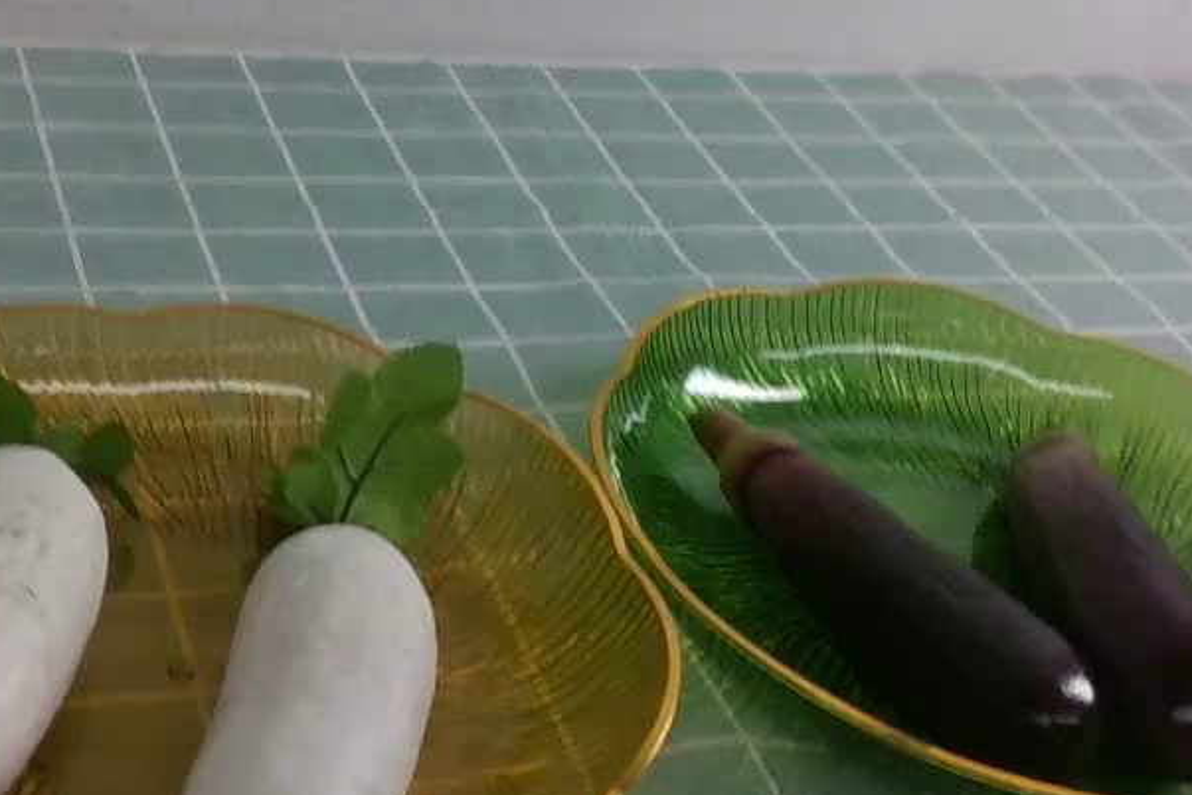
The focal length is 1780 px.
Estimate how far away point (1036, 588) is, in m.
0.53
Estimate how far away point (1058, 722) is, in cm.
45.3
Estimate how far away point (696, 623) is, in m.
0.51
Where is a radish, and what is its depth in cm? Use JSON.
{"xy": [307, 760], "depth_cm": 38.3}
